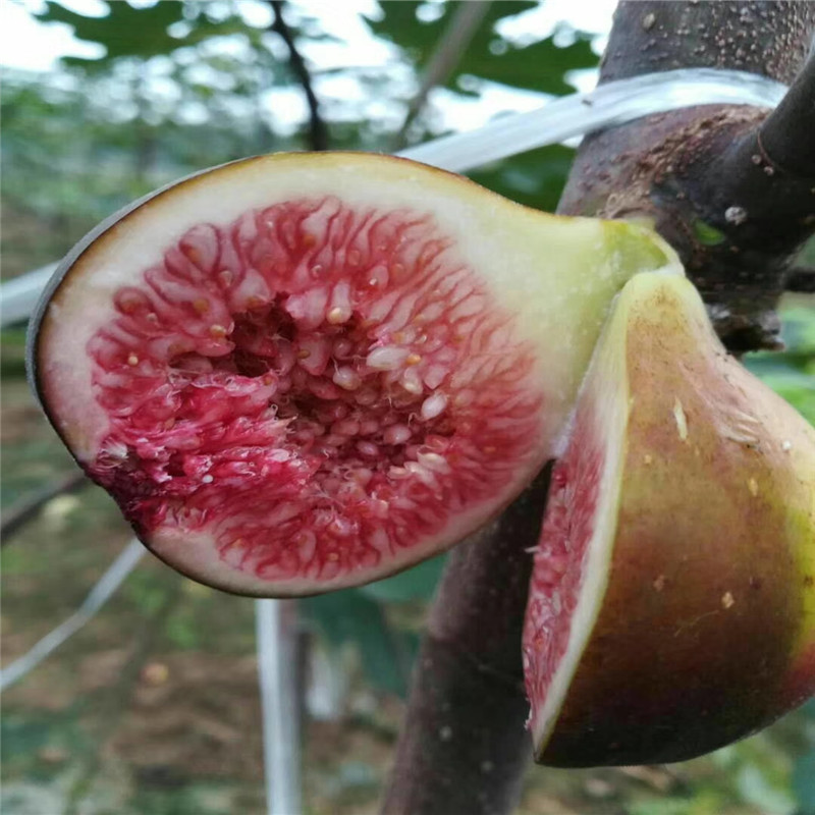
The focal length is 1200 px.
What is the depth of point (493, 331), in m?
0.13
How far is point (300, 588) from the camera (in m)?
0.14
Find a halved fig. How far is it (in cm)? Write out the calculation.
Location: (320, 363)
Edge pixels: (45, 409), (671, 261)
Span in pixels = sqrt((671 - 45)**2 + (409 - 261)**2) = 643 px
Physical span ~ 7.3 cm
Distance = focal length * physical span / span in pixels = 1200 * 7.3 / 643 = 13.6 cm
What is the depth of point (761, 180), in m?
0.13
